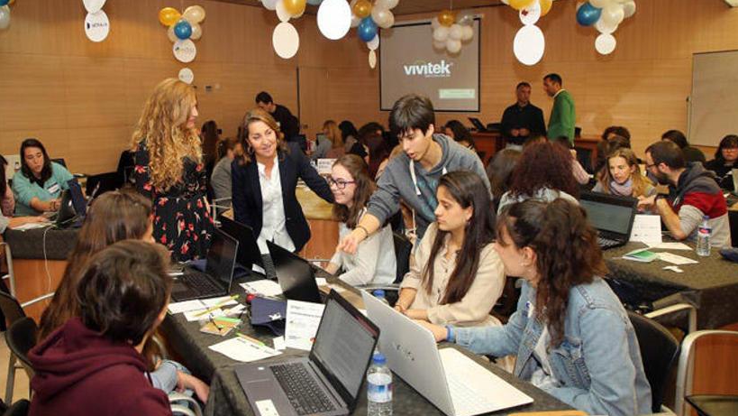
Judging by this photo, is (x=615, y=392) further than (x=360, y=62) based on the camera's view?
No

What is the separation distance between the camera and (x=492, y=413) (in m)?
1.78

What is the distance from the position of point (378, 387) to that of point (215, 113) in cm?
898

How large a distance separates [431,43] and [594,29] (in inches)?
109

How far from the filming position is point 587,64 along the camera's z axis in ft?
32.5

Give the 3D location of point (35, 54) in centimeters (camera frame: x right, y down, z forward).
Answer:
(-408, -187, 790)

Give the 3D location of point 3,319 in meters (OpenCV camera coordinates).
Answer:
(-2.71, 0.83, 4.79)

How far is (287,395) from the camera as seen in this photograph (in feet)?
6.36

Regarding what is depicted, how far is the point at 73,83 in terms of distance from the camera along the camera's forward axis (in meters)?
8.35

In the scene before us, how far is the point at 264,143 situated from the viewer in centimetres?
350

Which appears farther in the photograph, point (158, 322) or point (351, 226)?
point (351, 226)

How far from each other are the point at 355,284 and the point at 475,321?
87 centimetres

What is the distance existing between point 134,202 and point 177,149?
1105 mm

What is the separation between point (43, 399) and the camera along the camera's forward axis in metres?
1.52

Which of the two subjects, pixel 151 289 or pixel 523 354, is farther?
pixel 523 354

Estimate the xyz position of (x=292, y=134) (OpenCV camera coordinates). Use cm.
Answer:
(-99, -94, 835)

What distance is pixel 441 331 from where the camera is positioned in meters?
2.27

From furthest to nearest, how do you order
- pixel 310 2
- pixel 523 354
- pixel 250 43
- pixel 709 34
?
pixel 250 43, pixel 709 34, pixel 310 2, pixel 523 354

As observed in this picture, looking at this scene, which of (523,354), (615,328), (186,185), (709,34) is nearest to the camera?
(615,328)

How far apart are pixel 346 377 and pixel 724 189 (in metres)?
5.73

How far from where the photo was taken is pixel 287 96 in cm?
1135

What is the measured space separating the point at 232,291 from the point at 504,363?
124 cm

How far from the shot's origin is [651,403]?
2.09m
